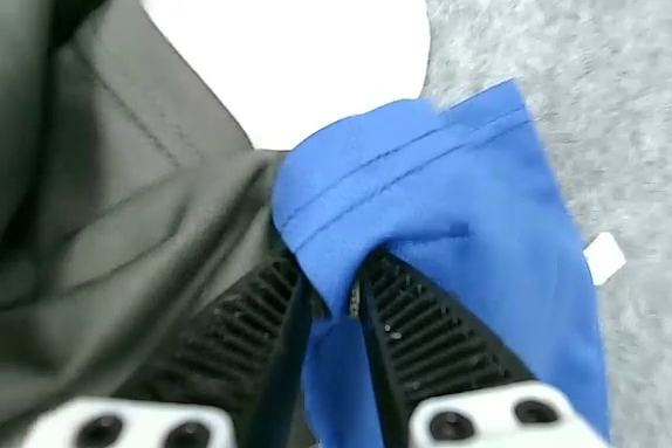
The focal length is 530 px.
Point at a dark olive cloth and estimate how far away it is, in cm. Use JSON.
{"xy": [93, 180], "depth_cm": 16.9}
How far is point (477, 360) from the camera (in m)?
0.088
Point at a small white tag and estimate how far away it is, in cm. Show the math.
Location: (602, 257)
Opposite edges: (592, 240), (613, 275)
Span in pixels = √((613 − 592)² + (275 − 240)²) = 41 px
True span ≈ 1.8 cm
Distance = focal length × true span ÷ span in pixels = 530 × 1.8 ÷ 41 = 23.3 cm
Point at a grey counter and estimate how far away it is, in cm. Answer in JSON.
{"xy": [656, 28], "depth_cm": 21.9}
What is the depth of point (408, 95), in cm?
20.0
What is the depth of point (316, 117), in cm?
19.3
